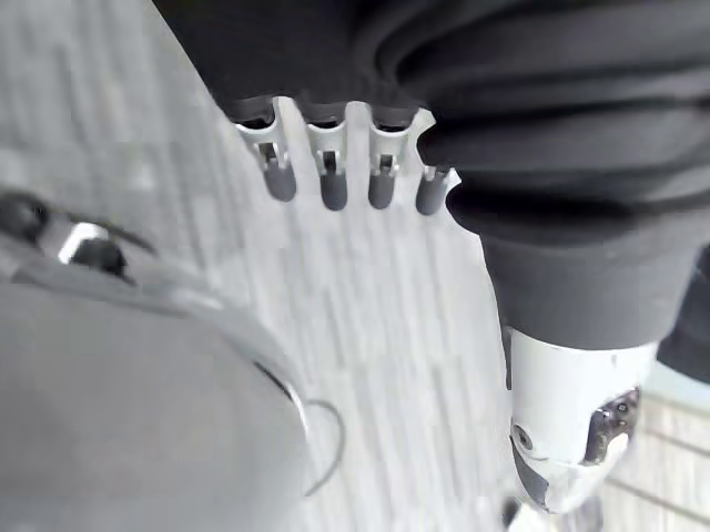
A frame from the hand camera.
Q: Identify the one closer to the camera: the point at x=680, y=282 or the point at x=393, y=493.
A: the point at x=680, y=282
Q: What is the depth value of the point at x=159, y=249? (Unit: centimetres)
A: 54.6 centimetres
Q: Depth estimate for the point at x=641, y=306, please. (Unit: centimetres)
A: 6.7 centimetres
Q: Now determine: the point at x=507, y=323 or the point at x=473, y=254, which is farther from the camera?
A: the point at x=473, y=254
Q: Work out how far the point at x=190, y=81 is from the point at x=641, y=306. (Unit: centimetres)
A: 70.0 centimetres
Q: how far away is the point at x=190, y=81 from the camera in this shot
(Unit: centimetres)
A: 56.9 centimetres
